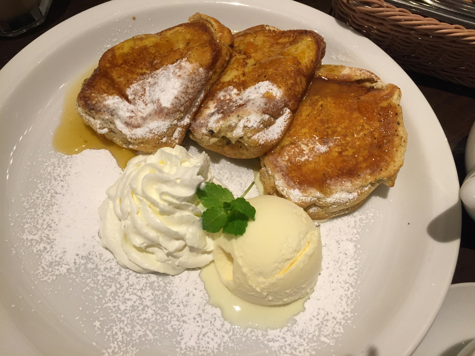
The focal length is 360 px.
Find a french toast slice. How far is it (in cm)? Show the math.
Location: (154, 83)
Edge pixels: (94, 128), (228, 29)
Span in the image = sqrt((228 - 94)^2 + (128 - 29)^2) = 167 px
Real span ≈ 10.0 cm
Distance from the camera = focal length * real span / span in the image = 360 * 10.0 / 167 = 21.6 cm
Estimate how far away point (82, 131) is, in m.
0.242
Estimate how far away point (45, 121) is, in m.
0.244
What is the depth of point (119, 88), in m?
0.219
